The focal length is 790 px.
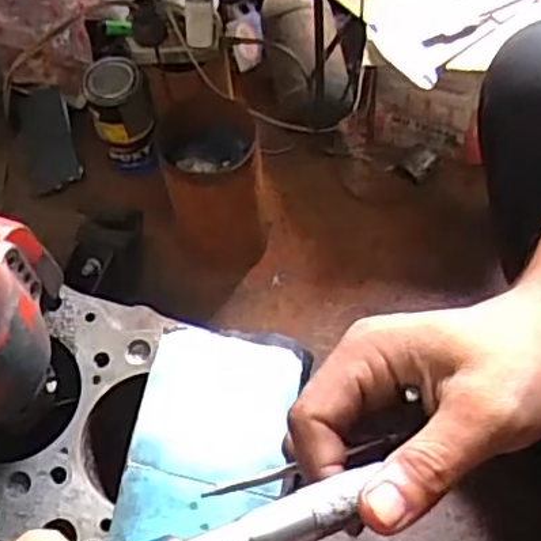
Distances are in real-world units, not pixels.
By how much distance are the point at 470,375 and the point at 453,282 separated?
0.64 meters

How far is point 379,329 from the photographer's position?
0.31 meters

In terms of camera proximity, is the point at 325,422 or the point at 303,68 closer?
the point at 325,422

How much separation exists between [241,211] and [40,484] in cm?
38.6

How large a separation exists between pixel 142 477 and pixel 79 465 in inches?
2.13

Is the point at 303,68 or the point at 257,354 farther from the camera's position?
the point at 303,68

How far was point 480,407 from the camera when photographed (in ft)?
0.93

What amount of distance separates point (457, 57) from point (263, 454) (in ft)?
1.68

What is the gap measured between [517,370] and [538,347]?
0.063 feet

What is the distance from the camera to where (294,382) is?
541 millimetres

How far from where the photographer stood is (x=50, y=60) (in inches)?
40.66

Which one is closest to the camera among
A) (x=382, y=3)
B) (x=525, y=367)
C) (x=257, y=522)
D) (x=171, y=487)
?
(x=257, y=522)

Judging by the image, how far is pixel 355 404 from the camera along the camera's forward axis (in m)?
0.30

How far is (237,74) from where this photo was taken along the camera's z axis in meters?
1.01

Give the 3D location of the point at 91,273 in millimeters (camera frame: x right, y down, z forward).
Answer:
(-193, 4, 843)

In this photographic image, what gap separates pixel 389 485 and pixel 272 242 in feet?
2.22

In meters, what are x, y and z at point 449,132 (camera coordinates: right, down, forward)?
(0.210, -0.162, 0.931)

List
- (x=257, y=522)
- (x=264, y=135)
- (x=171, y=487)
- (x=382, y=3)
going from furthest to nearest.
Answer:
1. (x=264, y=135)
2. (x=382, y=3)
3. (x=171, y=487)
4. (x=257, y=522)

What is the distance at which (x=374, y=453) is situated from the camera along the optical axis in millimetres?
322

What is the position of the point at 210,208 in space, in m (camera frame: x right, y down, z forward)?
(-0.062, -0.063, 0.805)

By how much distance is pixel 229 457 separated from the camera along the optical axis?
0.51m

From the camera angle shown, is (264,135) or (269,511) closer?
(269,511)

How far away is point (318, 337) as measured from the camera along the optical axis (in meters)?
0.88
